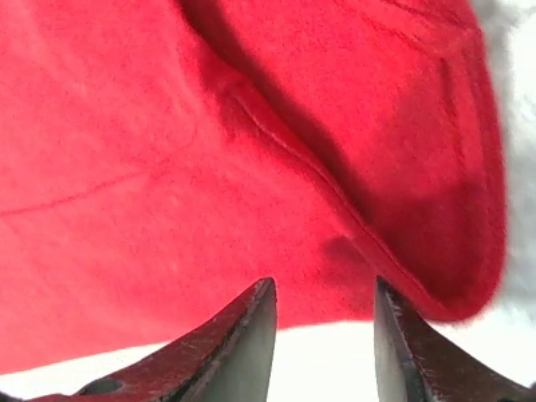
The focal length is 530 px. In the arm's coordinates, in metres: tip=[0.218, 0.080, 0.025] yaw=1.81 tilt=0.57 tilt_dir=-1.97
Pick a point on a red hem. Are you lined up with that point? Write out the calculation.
Red hem: at (438, 243)
Where the gripper would land: (348, 263)
Offset right in the picture ≈ 0.027 m
Offset up in the picture ≈ 0.015 m
Picture right, in the arm's axes = (cos(yaw), sin(yaw)) = (cos(1.81), sin(1.81)) = (-0.237, 0.972)
Picture up, in the arm's axes = (-sin(yaw), cos(yaw)) = (-0.972, -0.237)
Move = offset right × picture right + offset up × picture up = 0.027 × (-0.237, 0.972) + 0.015 × (-0.972, -0.237) = (-0.021, 0.023) m
New position = tip + move = (0.218, 0.080) + (-0.021, 0.023) = (0.197, 0.103) m
Length of the move = √((-0.021)² + 0.023²) = 0.031 m
Lined up (within 0.02 m)? 0.031 ≥ 0.02, so no
